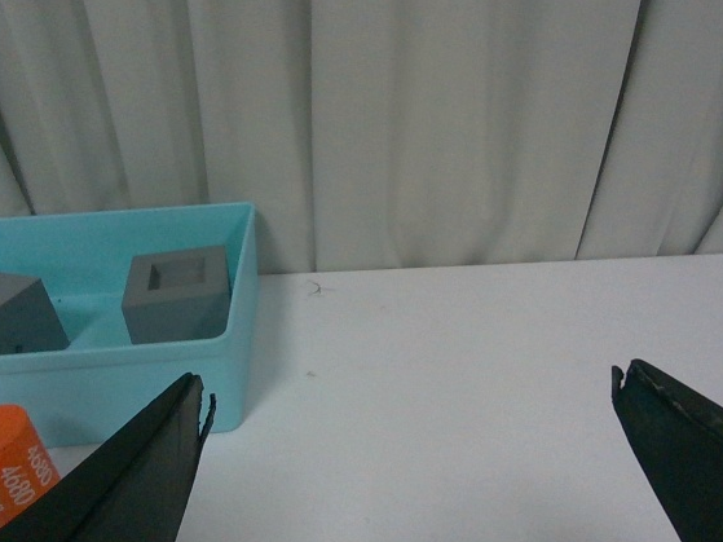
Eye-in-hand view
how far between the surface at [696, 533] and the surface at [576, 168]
52.1 centimetres
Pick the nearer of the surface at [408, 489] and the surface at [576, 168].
The surface at [408, 489]
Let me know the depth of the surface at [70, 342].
51.1 centimetres
